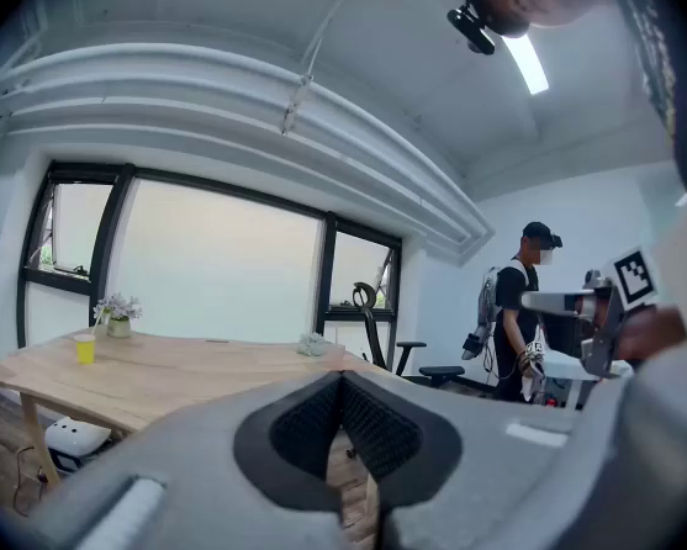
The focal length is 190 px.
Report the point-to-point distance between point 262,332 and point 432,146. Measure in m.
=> 2.91 meters.
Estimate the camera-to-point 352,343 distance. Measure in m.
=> 1.68 meters.
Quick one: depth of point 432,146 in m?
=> 2.08 meters.
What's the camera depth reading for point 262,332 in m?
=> 1.31 meters.
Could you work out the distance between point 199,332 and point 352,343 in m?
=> 1.27 meters.
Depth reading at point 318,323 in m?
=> 1.47 meters.
